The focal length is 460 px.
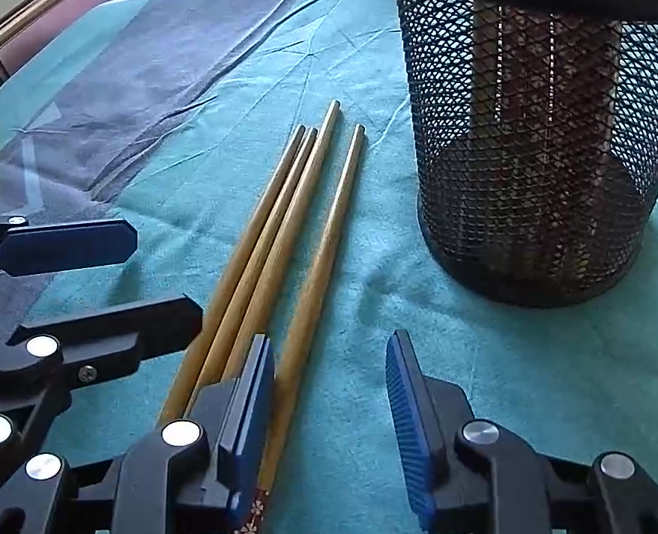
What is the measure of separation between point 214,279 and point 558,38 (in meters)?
0.128

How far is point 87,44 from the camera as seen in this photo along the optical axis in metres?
0.335

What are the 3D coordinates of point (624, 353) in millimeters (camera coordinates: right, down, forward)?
(83, 26, 109)

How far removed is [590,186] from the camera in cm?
8.9

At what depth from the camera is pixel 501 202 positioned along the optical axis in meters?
0.106

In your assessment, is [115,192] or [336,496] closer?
[336,496]

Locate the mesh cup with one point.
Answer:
(550, 108)

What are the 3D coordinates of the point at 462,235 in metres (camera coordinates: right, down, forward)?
(0.038, -0.009, 0.125)

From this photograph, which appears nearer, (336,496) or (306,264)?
(336,496)

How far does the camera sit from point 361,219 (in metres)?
0.157

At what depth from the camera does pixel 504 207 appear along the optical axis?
10.5cm

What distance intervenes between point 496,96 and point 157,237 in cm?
13.8

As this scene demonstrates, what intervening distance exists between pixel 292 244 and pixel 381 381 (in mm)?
56

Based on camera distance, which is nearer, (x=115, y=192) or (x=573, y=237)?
(x=573, y=237)

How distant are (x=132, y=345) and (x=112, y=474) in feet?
0.132

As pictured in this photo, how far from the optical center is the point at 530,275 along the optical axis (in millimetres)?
118

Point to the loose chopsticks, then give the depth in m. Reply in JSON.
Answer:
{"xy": [280, 228], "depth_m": 0.156}

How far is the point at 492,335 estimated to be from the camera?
0.405 ft

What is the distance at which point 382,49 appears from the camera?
0.217 meters
